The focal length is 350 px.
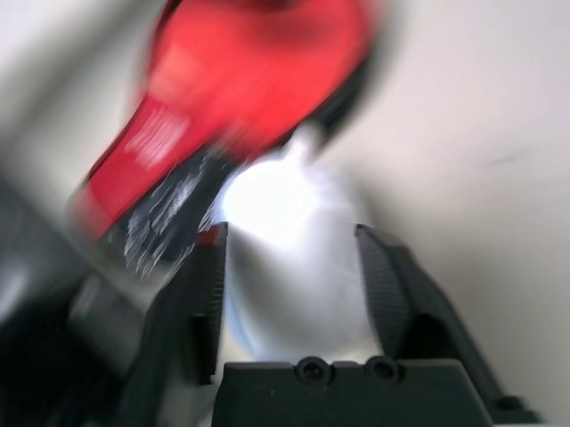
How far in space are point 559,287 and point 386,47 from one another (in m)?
0.202

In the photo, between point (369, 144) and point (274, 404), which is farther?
point (369, 144)

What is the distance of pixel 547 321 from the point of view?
22.0cm

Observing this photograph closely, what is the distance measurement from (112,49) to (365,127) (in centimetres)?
24.5

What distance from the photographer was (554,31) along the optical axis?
0.232m

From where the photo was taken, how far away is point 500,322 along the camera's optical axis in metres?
0.228

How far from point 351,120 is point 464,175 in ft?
0.293

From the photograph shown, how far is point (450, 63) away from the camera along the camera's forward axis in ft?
0.819

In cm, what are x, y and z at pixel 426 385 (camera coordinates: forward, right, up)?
(6.2, 2.6, -3.1)

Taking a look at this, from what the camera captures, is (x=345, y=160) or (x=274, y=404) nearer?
(x=274, y=404)

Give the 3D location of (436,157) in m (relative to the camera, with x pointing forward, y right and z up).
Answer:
(0.249, 0.112, 0.040)

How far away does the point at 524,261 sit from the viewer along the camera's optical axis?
0.228 m

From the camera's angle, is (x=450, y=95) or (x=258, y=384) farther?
(x=450, y=95)

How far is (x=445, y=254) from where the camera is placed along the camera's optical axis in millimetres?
242

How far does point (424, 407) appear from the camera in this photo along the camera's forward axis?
5.9 centimetres

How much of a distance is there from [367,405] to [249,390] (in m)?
0.020

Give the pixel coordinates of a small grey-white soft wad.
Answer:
(294, 268)

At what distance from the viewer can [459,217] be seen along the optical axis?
0.793 ft
